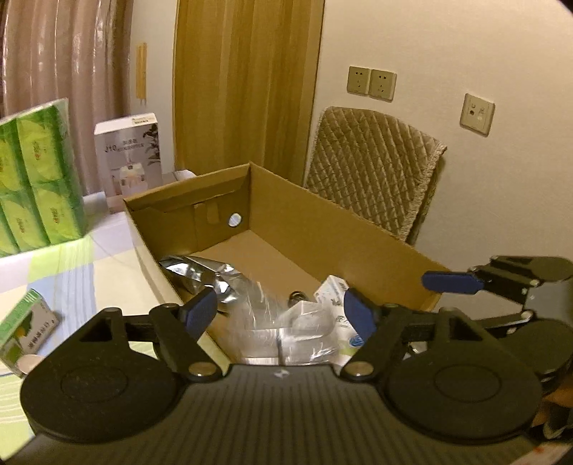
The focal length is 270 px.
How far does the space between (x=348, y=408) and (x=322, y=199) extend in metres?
0.296

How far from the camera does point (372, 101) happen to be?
0.702m

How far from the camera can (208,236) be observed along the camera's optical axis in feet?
1.378

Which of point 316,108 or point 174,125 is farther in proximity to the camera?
point 316,108

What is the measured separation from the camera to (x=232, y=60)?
0.616m

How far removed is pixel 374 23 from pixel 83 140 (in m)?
1.367

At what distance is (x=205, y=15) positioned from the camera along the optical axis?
494 millimetres

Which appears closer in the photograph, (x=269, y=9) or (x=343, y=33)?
(x=269, y=9)

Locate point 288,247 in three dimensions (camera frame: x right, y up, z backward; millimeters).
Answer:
(10, -30, -420)

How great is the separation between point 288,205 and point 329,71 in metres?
0.650

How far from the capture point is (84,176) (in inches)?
43.88

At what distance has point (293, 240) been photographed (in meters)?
0.402

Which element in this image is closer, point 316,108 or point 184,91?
point 184,91

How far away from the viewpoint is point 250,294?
28.4 cm

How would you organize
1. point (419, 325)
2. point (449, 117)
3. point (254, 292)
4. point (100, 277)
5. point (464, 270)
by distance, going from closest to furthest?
point (419, 325) → point (254, 292) → point (100, 277) → point (449, 117) → point (464, 270)

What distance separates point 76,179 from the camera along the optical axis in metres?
0.385

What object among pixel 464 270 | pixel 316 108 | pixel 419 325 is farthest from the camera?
pixel 316 108

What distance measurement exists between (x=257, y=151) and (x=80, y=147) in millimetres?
987

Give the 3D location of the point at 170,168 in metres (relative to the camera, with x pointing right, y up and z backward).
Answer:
(-0.317, 0.172, -0.706)

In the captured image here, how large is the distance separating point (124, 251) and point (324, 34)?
2.873 ft

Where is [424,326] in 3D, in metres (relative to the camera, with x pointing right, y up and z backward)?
(0.050, -0.035, -0.080)

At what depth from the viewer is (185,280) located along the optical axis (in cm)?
33.0

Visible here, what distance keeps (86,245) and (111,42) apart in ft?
3.770
